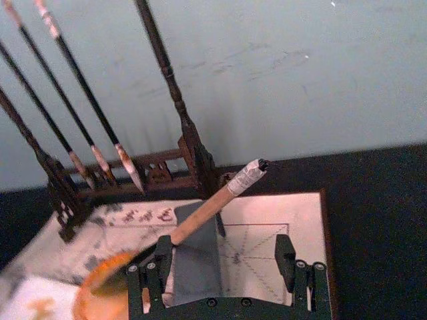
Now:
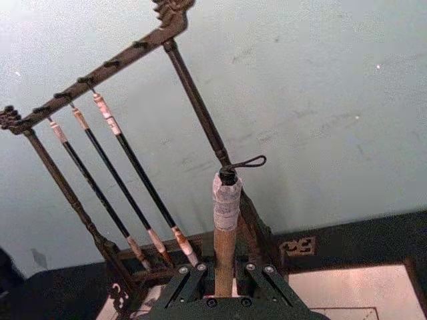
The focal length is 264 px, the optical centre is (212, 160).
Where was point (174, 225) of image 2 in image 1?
[117, 142]
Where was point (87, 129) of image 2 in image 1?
[21, 28]
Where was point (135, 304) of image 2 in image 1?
[79, 219]
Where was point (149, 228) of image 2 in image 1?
[93, 144]
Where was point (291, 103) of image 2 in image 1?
[247, 32]
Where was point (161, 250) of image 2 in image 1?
[105, 168]
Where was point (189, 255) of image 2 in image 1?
[132, 173]
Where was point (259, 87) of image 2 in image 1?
[217, 11]
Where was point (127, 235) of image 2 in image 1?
[70, 150]
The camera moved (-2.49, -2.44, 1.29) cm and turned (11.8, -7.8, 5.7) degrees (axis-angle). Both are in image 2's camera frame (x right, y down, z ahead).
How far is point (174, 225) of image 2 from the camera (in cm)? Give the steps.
Same point in image 1: (117, 142)
Lens distortion: small
With the camera's turn undone = (117, 142) rotated by (-11.8, 7.8, -5.7) degrees = (157, 204)
Disparity in y = 204 - 225 = -21 px
Pixels from centre = 204 - 160 = 44 px
Depth = (focal length * move down - pixels from centre * move ahead) / disparity = (264 * (-2.44) - 44 * 1.29) / (-21) = (-644.16 - 56.76) / (-21) = -700.92 / (-21) = 33.4 cm
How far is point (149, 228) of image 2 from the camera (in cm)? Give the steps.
Same point in image 1: (93, 144)
Lens distortion: small
With the camera's turn undone = (93, 144) rotated by (-11.8, 7.8, -5.7) degrees = (135, 208)
Disparity in y = 208 - 228 = -20 px
Pixels from centre = 208 - 160 = 48 px
Depth = (focal length * move down - pixels from centre * move ahead) / disparity = (264 * (-2.44) - 48 * 1.29) / (-20) = (-644.16 - 61.92) / (-20) = -706.08 / (-20) = 35.3 cm
